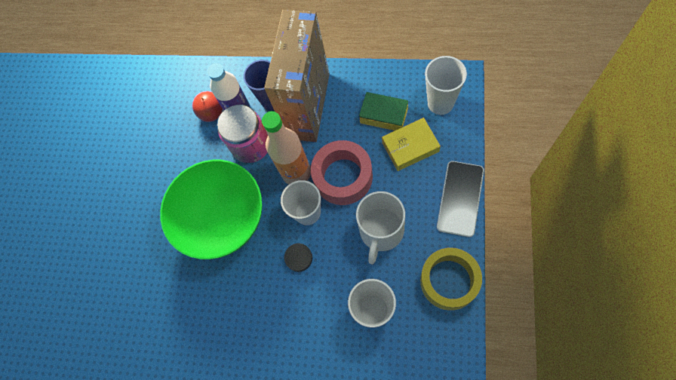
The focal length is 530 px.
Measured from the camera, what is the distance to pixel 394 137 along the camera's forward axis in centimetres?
104.0

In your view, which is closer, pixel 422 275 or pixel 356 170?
pixel 422 275

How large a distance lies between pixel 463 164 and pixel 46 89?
3.039 ft

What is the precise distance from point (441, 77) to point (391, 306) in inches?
17.97

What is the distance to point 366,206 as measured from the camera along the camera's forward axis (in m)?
0.969

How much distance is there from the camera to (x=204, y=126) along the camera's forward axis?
3.686 feet

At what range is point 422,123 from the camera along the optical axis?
104.4cm

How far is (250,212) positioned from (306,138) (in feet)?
0.610

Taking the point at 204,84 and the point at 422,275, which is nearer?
the point at 422,275

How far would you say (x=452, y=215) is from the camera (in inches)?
39.33

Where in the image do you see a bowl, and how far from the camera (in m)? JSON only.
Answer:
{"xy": [211, 209], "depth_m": 1.055}

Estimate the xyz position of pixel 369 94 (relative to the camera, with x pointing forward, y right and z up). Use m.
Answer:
(1.071, 0.063, 0.191)

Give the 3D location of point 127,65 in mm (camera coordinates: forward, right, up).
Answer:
(1194, -470, 279)

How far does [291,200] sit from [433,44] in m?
1.166

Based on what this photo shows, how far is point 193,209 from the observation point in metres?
1.050

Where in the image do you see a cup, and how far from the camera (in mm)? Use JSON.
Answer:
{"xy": [445, 79], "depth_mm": 1050}

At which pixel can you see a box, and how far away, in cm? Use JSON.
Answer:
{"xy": [410, 144], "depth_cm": 103.2}

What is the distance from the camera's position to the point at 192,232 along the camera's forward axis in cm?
103.3

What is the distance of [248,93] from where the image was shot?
113.9 centimetres

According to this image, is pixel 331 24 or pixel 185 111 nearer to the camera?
pixel 185 111
